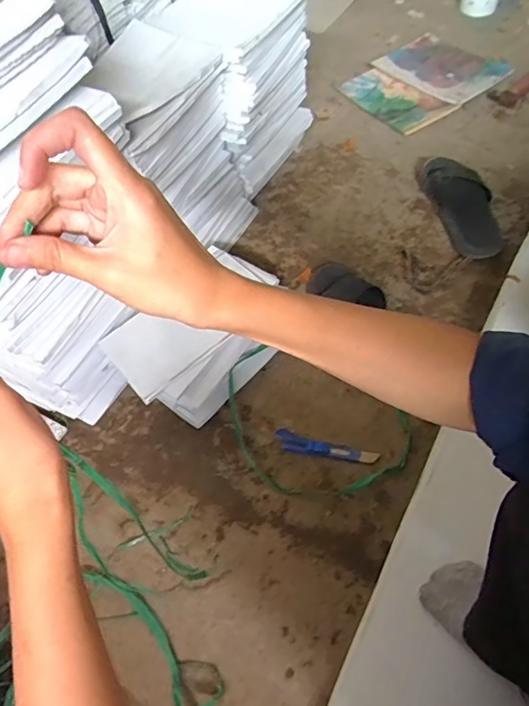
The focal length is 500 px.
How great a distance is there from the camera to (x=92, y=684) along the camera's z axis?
0.755ft

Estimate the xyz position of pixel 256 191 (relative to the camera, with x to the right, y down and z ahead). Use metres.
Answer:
(-0.016, -0.343, 1.062)

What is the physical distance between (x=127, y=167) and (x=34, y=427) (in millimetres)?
132

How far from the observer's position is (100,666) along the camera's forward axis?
0.24 metres

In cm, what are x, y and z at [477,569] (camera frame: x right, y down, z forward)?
(25.9, 26.4, 60.0)

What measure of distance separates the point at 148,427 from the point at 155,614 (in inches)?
11.17

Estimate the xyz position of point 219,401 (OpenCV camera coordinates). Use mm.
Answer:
(-72, 77, 797)

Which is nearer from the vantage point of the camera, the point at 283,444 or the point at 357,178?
the point at 283,444

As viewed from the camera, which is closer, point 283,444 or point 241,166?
point 283,444

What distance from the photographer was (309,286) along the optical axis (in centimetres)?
95.9

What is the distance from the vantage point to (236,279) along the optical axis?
27.9cm

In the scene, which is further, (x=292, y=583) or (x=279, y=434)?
(x=279, y=434)

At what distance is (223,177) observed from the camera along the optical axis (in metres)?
0.98

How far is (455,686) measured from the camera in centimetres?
54.9

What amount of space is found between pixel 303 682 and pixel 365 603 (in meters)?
0.12

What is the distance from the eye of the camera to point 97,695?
0.758ft

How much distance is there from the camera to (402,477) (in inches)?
29.40

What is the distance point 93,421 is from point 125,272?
631 millimetres

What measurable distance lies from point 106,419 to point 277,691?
481 mm

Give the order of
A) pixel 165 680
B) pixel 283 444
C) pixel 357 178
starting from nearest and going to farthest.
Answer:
pixel 165 680 → pixel 283 444 → pixel 357 178

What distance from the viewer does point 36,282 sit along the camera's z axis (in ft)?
2.14

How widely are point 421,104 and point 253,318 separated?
125.1 centimetres

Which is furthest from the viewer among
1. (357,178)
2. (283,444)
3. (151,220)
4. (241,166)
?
(357,178)
